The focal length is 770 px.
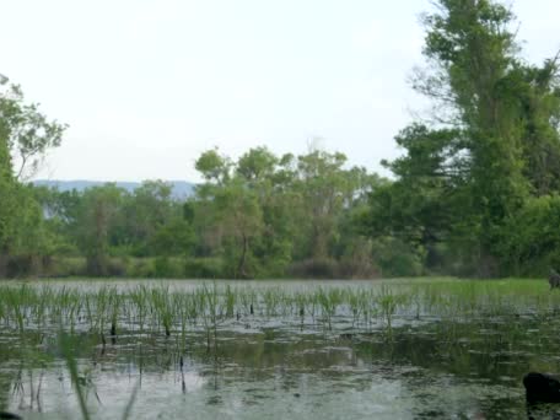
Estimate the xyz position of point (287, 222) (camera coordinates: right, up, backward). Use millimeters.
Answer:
(534, -871, -51891)

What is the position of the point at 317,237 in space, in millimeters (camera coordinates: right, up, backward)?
(2688, -1988, -55341)

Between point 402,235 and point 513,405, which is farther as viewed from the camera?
point 402,235

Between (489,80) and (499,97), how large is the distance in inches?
31.5

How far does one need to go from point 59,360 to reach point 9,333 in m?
2.32

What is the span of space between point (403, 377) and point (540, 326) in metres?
4.81

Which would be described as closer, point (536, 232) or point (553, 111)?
point (536, 232)

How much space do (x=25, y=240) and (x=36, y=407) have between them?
3542 cm

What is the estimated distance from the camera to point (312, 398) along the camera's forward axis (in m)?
5.89

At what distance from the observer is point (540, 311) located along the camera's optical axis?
13.4 metres

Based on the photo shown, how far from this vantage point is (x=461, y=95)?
32.7 meters

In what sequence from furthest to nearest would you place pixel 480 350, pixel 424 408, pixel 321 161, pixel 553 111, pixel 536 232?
pixel 321 161 → pixel 553 111 → pixel 536 232 → pixel 480 350 → pixel 424 408

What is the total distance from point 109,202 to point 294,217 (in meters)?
18.4

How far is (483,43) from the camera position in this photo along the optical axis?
3134cm

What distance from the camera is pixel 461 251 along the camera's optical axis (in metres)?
31.5

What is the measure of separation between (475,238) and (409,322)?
19.0 m

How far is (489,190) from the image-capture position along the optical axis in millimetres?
30024

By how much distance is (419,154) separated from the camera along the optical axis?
31679 millimetres

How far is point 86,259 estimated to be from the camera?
4173 cm

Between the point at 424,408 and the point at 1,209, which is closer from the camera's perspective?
the point at 424,408

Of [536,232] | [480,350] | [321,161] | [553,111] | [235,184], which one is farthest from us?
[321,161]

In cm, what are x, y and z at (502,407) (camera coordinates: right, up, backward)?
(160, -142, -557)

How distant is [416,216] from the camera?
32.3 meters
